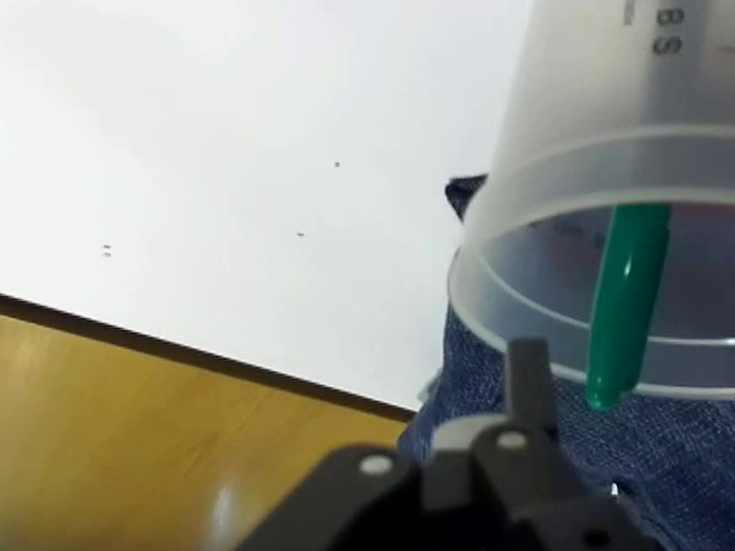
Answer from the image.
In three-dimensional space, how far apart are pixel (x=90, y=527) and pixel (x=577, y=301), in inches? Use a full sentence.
A string stretched from pixel (x=90, y=527) to pixel (x=577, y=301) would measure 55.4 in.
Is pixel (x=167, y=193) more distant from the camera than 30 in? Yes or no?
No
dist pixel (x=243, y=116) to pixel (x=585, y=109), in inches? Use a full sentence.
The Euclidean distance from pixel (x=243, y=116) to pixel (x=585, y=109) measures 8.5 in.
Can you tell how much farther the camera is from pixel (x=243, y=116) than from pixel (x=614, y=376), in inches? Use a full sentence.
The difference in camera distance, pixel (x=243, y=116) minus pixel (x=614, y=376), is 6.2 in.
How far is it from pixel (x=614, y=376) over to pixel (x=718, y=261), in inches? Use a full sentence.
The distance of pixel (x=614, y=376) from pixel (x=718, y=261) is about 1.6 in.
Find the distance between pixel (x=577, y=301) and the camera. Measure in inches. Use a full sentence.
Pixel (x=577, y=301) sits 8.1 in from the camera.
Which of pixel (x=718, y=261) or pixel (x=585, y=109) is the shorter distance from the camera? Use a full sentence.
In the comparison between pixel (x=718, y=261) and pixel (x=585, y=109), the closer to the camera is pixel (x=585, y=109).
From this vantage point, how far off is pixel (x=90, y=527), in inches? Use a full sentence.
Along the camera's viewing axis, pixel (x=90, y=527) is 57.9 in out.
